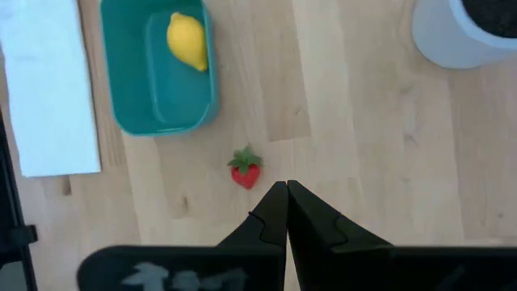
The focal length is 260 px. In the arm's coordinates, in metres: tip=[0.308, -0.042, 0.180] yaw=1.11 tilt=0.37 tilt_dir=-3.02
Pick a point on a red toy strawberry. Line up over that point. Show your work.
Red toy strawberry: pixel (246, 162)
Where the gripper would land: (304, 155)
Gap right in the picture ≈ -0.060 m
Gap up in the picture ≈ -0.007 m
Picture right, in the arm's axes = (cos(yaw), sin(yaw)) = (cos(1.11), sin(1.11)) = (0.445, 0.896)
Picture up, in the arm's axes = (-sin(yaw), cos(yaw)) = (-0.896, 0.445)
Move = gap right · picture right + gap up · picture up = -0.060 · (0.445, 0.896) + (-0.007) · (-0.896, 0.445) = (-0.020, -0.057) m
New position = tip + move = (0.308, -0.042) + (-0.020, -0.057) = (0.288, -0.099) m
Length of the move = √((-0.020)² + (-0.057)²) = 0.060 m
Lined up before the move (within 0.02 m)? 0.060 ≥ 0.02, so no
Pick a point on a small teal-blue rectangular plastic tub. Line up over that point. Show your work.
Small teal-blue rectangular plastic tub: pixel (164, 93)
Where the gripper would land: (304, 155)
Gap right in the picture ≈ -0.166 m
Gap up in the picture ≈ 0.072 m
Picture right, in the arm's axes = (cos(yaw), sin(yaw)) = (cos(1.11), sin(1.11)) = (0.445, 0.896)
Picture up, in the arm's axes = (-sin(yaw), cos(yaw)) = (-0.896, 0.445)
Move = gap right · picture right + gap up · picture up = -0.166 · (0.445, 0.896) + 0.072 · (-0.896, 0.445) = (-0.138, -0.117) m
New position = tip + move = (0.308, -0.042) + (-0.138, -0.117) = (0.170, -0.159) m
Length of the move = √((-0.138)² + (-0.117)²) = 0.181 m
Lined up before the move (within 0.02 m)? 0.181 ≥ 0.02, so no
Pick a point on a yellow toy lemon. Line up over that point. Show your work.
Yellow toy lemon: pixel (186, 31)
Where the gripper would land: (304, 155)
Gap right in the picture ≈ -0.116 m
Gap up in the picture ≈ 0.126 m
Picture right, in the arm's axes = (cos(yaw), sin(yaw)) = (cos(1.11), sin(1.11)) = (0.445, 0.896)
Picture up, in the arm's axes = (-sin(yaw), cos(yaw)) = (-0.896, 0.445)
Move = gap right · picture right + gap up · picture up = -0.116 · (0.445, 0.896) + 0.126 · (-0.896, 0.445) = (-0.165, -0.048) m
New position = tip + move = (0.308, -0.042) + (-0.165, -0.048) = (0.143, -0.090) m
Length of the move = √((-0.165)² + (-0.048)²) = 0.172 m
Lined up before the move (within 0.02 m)? 0.172 ≥ 0.02, so no
